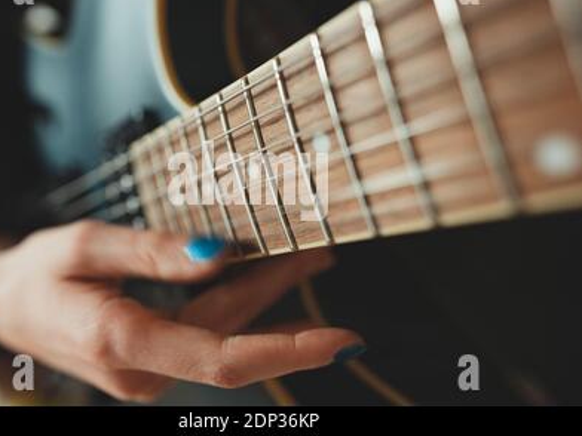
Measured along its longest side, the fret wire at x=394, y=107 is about 52 mm.
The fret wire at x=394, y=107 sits 210 mm from the camera.
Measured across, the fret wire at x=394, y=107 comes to 3 mm.
